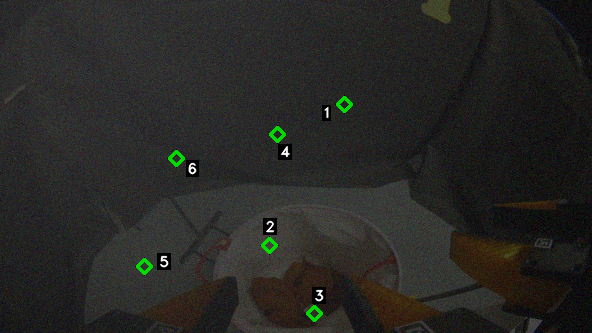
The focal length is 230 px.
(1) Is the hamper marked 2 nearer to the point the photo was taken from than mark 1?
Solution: yep
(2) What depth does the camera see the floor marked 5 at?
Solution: The floor marked 5 sits about 713 millimeters away.
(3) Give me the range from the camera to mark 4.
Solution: I'd estimate 853 millimeters.
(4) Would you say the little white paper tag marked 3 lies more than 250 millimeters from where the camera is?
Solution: yep
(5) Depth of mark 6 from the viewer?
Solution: I'd say 849 millimeters.
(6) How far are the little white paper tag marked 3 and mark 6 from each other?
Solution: Around 834 millimeters.
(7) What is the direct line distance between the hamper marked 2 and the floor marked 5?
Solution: The distance is about 653 millimeters.
